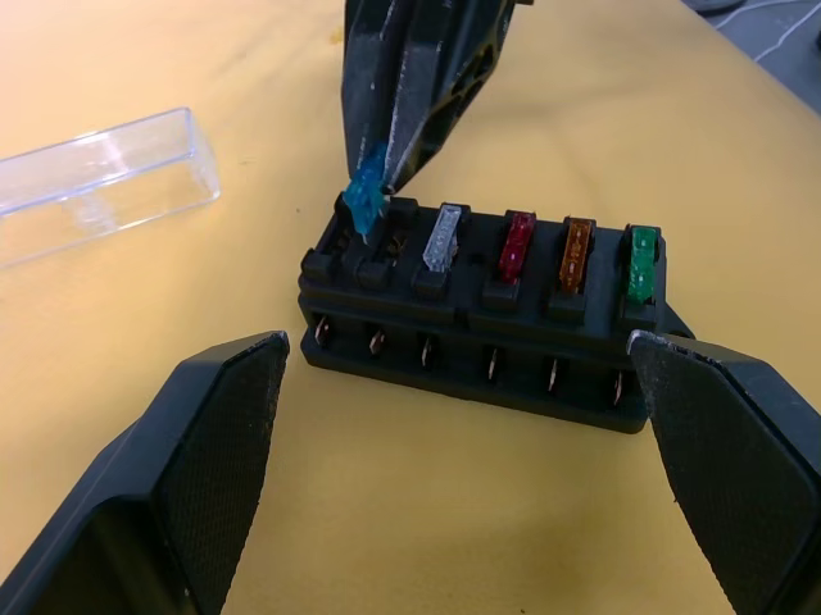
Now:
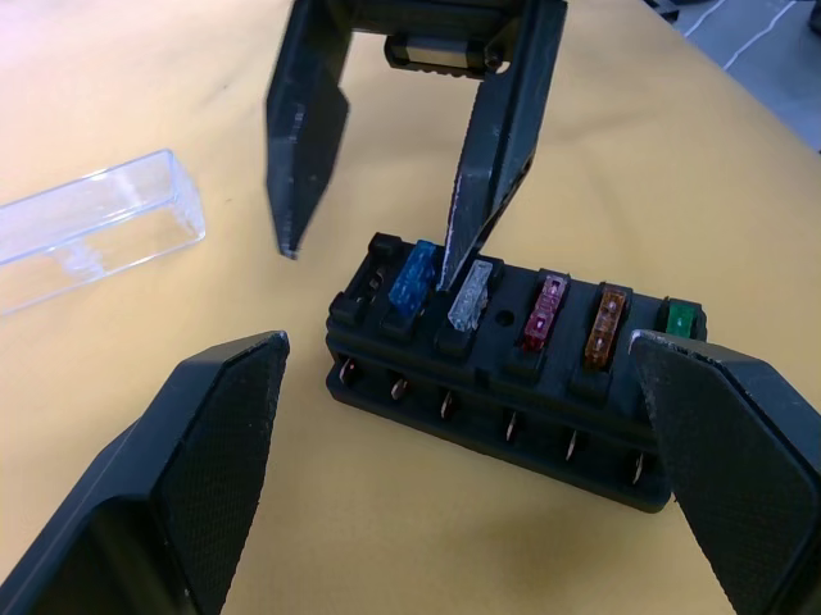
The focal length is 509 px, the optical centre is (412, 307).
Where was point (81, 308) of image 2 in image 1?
[92, 258]
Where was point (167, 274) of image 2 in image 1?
[179, 230]
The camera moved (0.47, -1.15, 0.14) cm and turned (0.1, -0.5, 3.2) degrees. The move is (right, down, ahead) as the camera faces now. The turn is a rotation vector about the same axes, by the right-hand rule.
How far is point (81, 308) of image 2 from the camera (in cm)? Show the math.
In image 1: (92, 258)
Lens distortion: small
With the camera's turn undone = (92, 258) rotated by (-0.1, 0.5, -3.2) degrees = (96, 277)
Shift in y = 277 - 308 = -31 px
Pixels from centre = 277 - 307 = -30 px
Depth = (focal length * move down - pixels from centre * move ahead) / shift = (509 * (-1.15) - (-30) * 0.14) / (-31) = (-585.35 - (-4.2)) / (-31) = -581.15 / (-31) = 18.7 cm
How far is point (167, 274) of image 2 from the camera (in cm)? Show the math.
In image 1: (179, 230)
Lens distortion: small
With the camera's turn undone = (179, 230) rotated by (-0.1, 0.5, -3.2) degrees = (181, 244)
Shift in y = 244 - 274 = -30 px
Pixels from centre = 244 - 307 = -63 px
Depth = (focal length * move down - pixels from centre * move ahead) / shift = (509 * (-1.15) - (-63) * 0.14) / (-30) = (-585.35 - (-8.82)) / (-30) = -576.53 / (-30) = 19.2 cm
